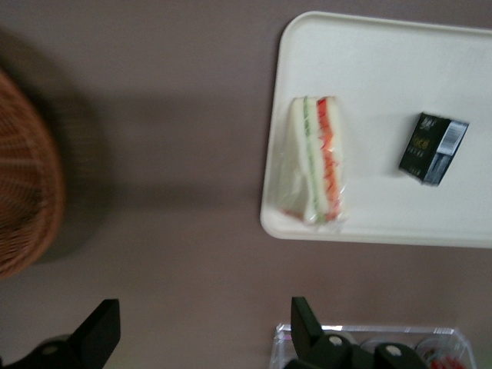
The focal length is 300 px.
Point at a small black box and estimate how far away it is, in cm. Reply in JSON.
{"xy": [433, 148], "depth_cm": 32.3}
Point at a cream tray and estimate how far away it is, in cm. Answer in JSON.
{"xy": [383, 61], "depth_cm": 33.4}
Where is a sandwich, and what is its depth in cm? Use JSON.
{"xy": [320, 168], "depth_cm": 31.2}
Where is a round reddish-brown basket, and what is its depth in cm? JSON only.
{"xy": [22, 192], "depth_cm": 35.5}
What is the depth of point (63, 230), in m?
0.393
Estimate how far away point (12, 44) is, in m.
0.310
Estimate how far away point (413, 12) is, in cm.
31.8
